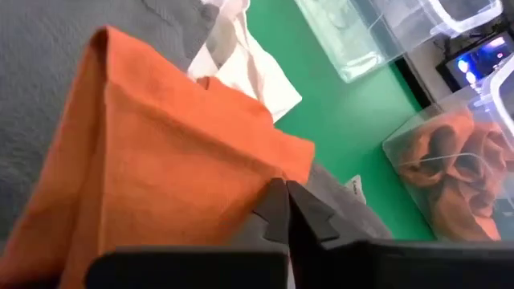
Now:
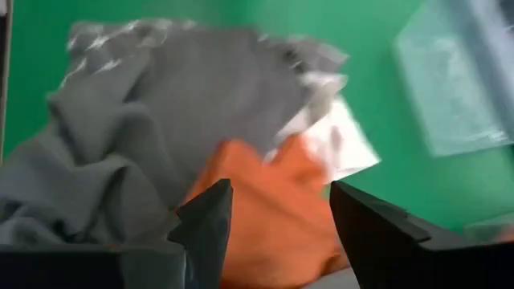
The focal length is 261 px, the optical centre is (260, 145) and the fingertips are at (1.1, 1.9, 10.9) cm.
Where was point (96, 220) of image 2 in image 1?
out of view
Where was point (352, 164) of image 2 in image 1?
[280, 105]
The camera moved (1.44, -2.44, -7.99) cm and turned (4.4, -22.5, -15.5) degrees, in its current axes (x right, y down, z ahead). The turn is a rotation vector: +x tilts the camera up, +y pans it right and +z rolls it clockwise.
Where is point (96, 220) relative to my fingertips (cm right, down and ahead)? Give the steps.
In image 1: out of view, so can't triangulate
Depth ≈ 17.6 cm
Right of the camera = (x − centre x) × depth / focal length = (96 − 260) × 17.6 / 261 = -11.1 cm
Down from the camera = (y − centre y) × depth / focal length = (220 − 145) × 17.6 / 261 = 5.1 cm
From the fingertips = (right, down, depth) − fingertips = (-11.1, 5.1, 17.6) − (1.1, 1.9, 10.9) = (-12.2, 3.2, 6.7) cm
Would the fingertips close on that exact spot? no
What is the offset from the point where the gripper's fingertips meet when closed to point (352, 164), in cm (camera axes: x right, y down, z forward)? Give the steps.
In image 1: (280, 105)
Lens distortion: small
With the camera's turn undone = (280, 105) rotated by (-4.4, 22.5, 15.5) degrees = (399, 144)
Disparity in x = 399 − 352 = 47 px
Pixels from centre = 399 − 260 = 139 px
Depth = (focal length × move right − pixels from centre × move ahead) / disparity = (261 × 1.44 − 139 × (-7.99)) / 47 = (375.84 − (-1110.61)) / 47 = 1486.45 / 47 = 31.6 cm
Right of the camera = (x − centre x) × depth / focal length = (352 − 260) × 31.6 / 261 = 11.1 cm
Down from the camera = (y − centre y) × depth / focal length = (164 − 145) × 31.6 / 261 = 2.3 cm
From the fingertips = (right, down, depth) − fingertips = (11.1, 2.3, 31.6) − (1.1, 1.9, 10.9) = (10.0, 0.4, 20.7) cm
Would the fingertips close on that exact spot? no
